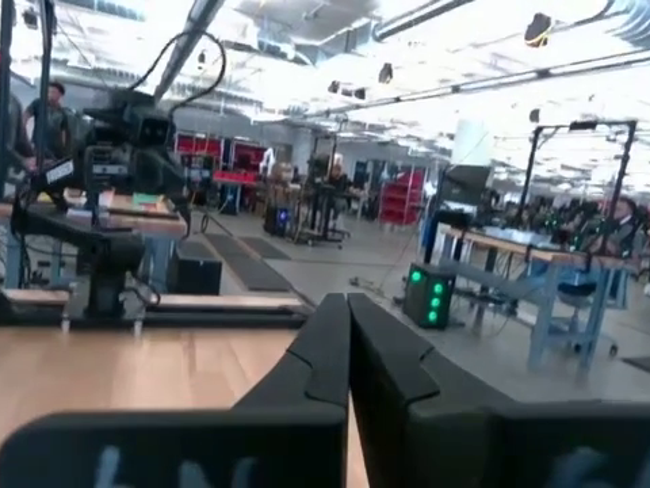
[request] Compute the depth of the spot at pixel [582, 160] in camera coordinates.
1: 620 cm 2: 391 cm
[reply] 2
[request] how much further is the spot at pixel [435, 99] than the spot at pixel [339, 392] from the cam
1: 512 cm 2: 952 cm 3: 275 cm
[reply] 1
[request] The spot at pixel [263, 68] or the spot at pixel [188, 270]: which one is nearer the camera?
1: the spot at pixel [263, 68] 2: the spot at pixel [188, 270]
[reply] 2
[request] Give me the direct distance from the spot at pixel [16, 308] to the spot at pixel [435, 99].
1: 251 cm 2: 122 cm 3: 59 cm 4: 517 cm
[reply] 4
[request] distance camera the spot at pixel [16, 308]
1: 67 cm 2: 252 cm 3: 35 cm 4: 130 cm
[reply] 1
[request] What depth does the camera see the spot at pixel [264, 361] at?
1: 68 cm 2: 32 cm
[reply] 1
